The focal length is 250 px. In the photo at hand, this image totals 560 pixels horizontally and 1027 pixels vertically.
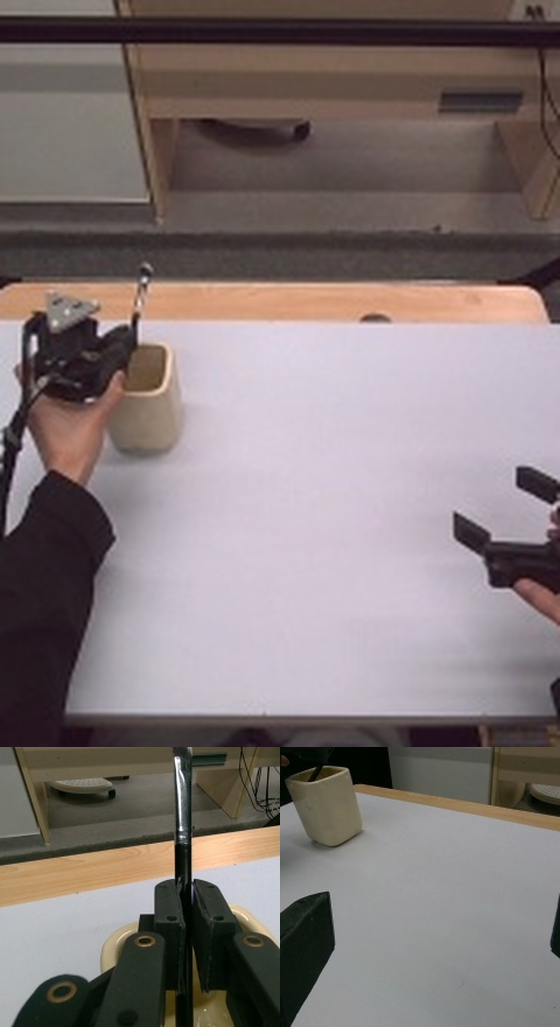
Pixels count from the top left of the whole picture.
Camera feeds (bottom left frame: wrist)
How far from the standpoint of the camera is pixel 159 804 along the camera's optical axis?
1.69 meters

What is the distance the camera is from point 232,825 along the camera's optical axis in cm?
156.9

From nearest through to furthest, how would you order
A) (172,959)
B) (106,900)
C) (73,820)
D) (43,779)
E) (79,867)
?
(172,959) < (106,900) < (79,867) < (43,779) < (73,820)

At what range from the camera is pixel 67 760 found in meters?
1.14

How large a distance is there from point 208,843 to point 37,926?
26.9 cm

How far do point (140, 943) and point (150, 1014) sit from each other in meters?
0.02

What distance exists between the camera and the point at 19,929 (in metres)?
0.25

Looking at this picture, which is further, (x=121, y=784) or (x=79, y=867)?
(x=121, y=784)

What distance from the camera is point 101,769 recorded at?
120.7cm

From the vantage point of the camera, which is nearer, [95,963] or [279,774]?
[95,963]

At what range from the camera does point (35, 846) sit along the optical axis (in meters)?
1.34

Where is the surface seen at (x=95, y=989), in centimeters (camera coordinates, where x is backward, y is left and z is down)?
(-6.5, 1.1, 2.6)

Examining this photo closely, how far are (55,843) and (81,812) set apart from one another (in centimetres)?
32.8

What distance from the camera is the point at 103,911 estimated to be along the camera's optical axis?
26.7 centimetres

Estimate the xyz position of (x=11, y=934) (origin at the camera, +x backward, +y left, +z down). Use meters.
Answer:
(-0.246, 0.121, 0.045)

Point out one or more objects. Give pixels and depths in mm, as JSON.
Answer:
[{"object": "utensil", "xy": [181, 804], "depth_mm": 92}]

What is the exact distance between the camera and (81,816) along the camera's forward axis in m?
1.55

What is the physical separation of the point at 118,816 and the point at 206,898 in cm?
154.9
